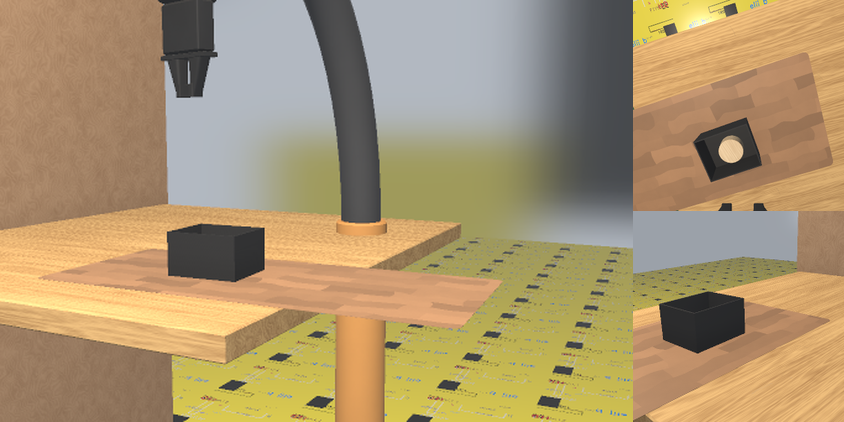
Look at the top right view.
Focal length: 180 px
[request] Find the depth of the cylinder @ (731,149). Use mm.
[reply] 334 mm
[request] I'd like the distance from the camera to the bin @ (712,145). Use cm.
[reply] 36.4 cm
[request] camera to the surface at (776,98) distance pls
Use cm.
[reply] 35.1 cm
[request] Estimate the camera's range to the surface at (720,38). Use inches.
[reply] 13.5 in
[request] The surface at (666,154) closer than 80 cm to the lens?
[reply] Yes
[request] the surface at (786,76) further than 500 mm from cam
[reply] No
